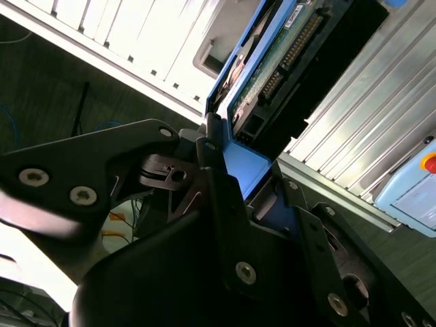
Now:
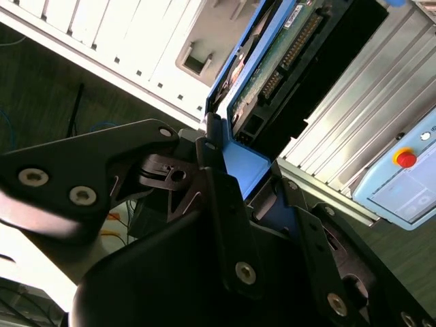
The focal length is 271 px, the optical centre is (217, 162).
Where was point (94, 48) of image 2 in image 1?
[106, 46]
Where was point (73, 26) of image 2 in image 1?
[85, 23]
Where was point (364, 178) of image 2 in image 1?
[388, 184]
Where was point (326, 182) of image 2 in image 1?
[346, 187]
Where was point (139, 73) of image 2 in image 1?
[153, 72]
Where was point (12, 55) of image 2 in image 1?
[16, 53]
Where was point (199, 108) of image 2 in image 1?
hidden
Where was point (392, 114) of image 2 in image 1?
[419, 117]
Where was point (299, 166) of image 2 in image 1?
[319, 170]
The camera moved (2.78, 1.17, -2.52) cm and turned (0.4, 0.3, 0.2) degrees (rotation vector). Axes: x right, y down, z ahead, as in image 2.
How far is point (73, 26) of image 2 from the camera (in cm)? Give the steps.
Match in image 1: (85, 23)
Lens distortion: small
Without the rotation = (85, 23) rotated by (-0.4, -0.3, -0.2) degrees = (83, 25)
Parallax in x = 83 − 73 = 10 px
Pixels from centre = 83 − 217 = -134 px
Depth = (focal length × move right − pixels from centre × move ahead) ÷ parallax = (271 × 2.78 − (-134) × (-2.52)) ÷ 10 = (753.38 − 337.68) ÷ 10 = 415.7 ÷ 10 = 41.6 cm
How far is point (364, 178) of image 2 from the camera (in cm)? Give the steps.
Match in image 1: (388, 184)
Lens distortion: small
Without the rotation = (388, 184) rotated by (-0.4, -0.3, -0.2) degrees = (386, 185)
Parallax in x = 386 − 364 = 22 px
Pixels from centre = 386 − 217 = 169 px
Depth = (focal length × move right − pixels from centre × move ahead) ÷ parallax = (271 × 2.78 − 169 × (-2.52)) ÷ 22 = (753.38 − (-425.88)) ÷ 22 = 1179.26 ÷ 22 = 53.6 cm
